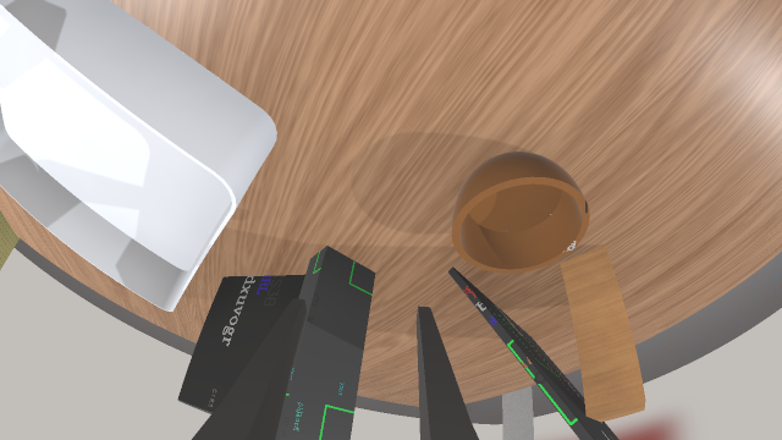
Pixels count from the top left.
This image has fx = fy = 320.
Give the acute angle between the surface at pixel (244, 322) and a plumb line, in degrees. 0°
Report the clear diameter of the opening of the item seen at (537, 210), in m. 0.052 meters
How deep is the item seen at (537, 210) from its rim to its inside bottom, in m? 0.020 meters
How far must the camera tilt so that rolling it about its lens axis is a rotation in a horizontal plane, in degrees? 48°
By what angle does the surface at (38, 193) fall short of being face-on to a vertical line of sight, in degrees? 90°
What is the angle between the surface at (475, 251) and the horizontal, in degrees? 85°
